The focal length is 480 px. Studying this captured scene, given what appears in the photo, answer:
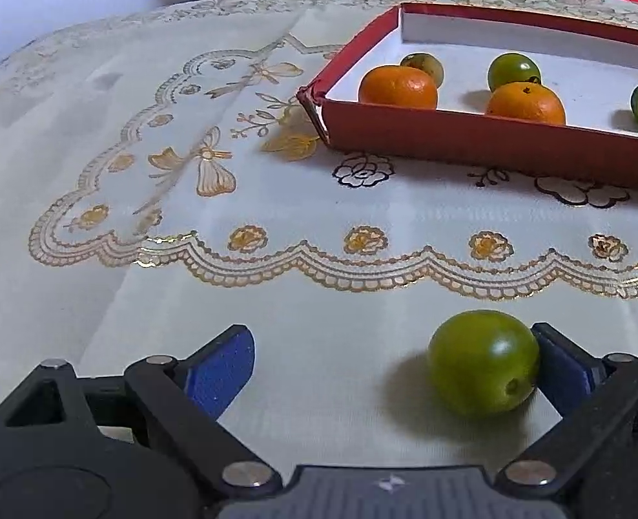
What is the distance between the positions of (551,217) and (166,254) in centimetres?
17.6

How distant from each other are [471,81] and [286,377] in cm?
25.0

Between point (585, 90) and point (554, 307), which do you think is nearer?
point (554, 307)

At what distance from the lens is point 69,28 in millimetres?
631

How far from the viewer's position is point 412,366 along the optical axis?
6.22 inches

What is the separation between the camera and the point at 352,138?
0.813 feet

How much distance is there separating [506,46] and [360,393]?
1.060ft

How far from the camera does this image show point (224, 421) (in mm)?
150

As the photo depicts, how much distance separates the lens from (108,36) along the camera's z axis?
1.757ft

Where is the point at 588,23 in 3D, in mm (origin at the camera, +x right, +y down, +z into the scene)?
(212, -188, 310)

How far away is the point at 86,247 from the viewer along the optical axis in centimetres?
22.4

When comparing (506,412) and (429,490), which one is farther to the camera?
(506,412)

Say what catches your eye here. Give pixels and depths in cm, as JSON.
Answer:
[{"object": "red tray", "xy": [524, 148], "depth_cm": 21.5}, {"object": "green fruit", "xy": [483, 362], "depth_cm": 12.3}]

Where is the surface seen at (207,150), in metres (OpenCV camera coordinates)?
(-0.064, -0.060, 0.264)

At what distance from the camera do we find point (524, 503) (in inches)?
2.11

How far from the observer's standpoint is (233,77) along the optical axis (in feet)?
1.19

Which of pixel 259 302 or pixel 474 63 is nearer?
pixel 259 302

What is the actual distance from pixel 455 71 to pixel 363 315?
230mm
